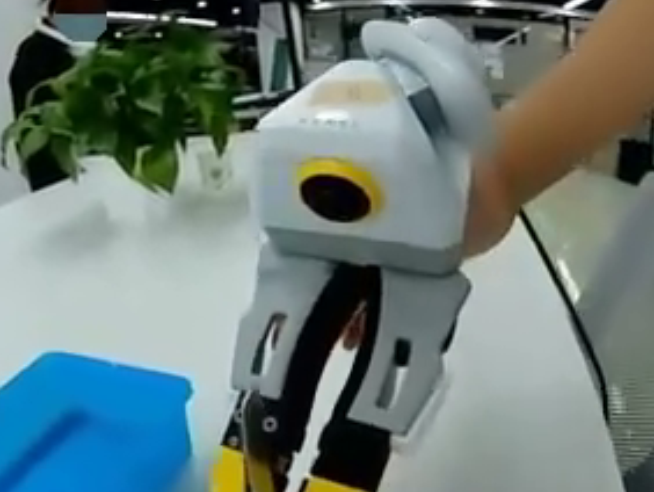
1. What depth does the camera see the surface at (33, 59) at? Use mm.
The depth is 1323 millimetres.
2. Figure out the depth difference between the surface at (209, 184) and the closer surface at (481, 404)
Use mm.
597 millimetres behind.
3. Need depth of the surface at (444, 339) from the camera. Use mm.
About 167 millimetres.
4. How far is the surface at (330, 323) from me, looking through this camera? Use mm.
Maybe 192 millimetres.
